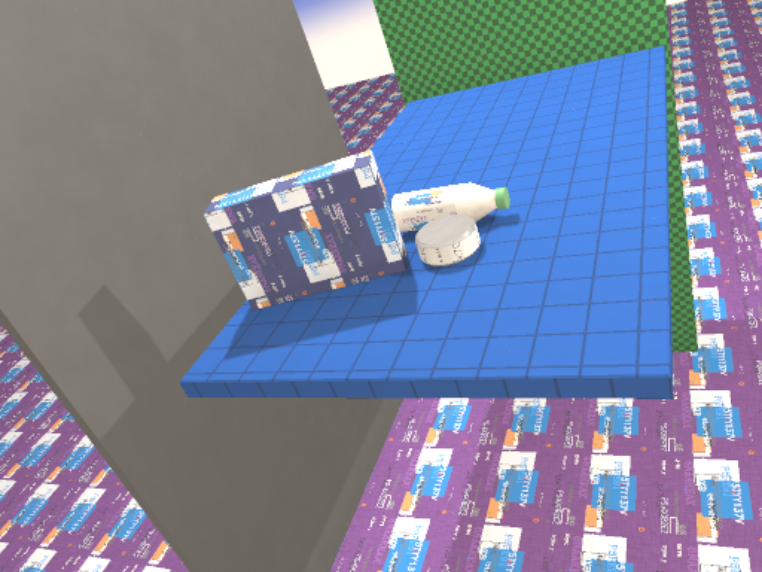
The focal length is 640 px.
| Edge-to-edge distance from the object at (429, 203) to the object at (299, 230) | 4 cm |
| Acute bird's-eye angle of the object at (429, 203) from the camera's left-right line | 20° |
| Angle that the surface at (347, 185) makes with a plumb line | 0° |
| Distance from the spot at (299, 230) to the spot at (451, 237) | 20 cm |
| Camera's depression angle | 29° |
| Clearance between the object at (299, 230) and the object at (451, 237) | 2 cm |
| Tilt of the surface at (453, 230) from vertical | 89° |
